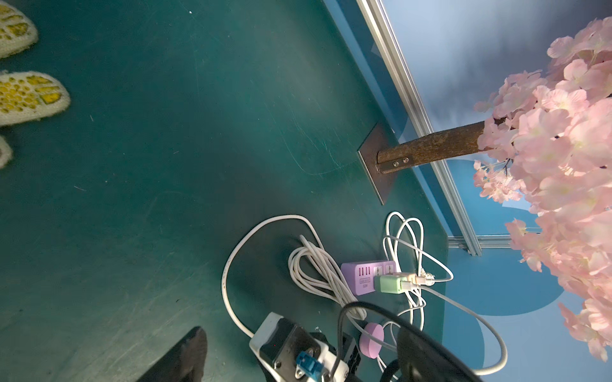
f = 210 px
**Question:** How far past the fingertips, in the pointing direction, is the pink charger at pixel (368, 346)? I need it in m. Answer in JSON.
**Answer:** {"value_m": 0.171}

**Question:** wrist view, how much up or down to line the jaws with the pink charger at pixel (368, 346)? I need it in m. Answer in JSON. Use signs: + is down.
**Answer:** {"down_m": 0.286}

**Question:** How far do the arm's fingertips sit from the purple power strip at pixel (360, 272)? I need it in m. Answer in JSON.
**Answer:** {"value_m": 0.291}

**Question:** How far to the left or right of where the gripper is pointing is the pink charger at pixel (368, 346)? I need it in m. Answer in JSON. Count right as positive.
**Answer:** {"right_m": 0.118}

